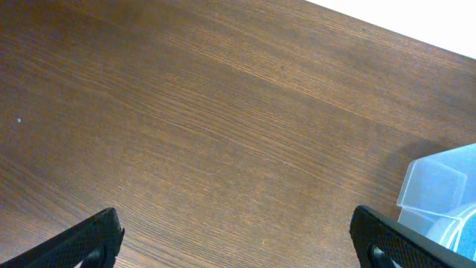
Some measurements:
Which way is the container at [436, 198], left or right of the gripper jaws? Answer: Right, that's it.
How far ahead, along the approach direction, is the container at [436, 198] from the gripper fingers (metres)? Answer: Approximately 0.169 m.
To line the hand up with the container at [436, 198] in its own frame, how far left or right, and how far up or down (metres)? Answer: It's 0.253 m to the right and 0.136 m down in the gripper's frame.
